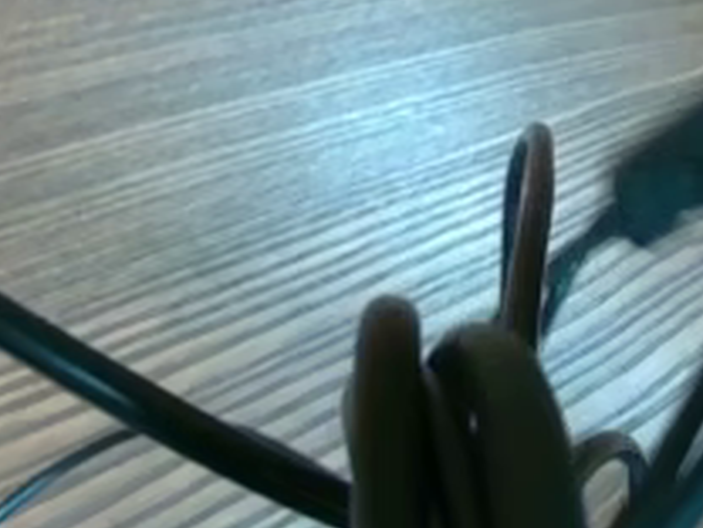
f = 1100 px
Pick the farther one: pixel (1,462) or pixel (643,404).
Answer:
pixel (643,404)
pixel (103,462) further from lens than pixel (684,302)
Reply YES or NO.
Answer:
NO
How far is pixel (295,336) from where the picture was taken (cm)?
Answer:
34.8
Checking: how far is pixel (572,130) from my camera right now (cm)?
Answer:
42.1
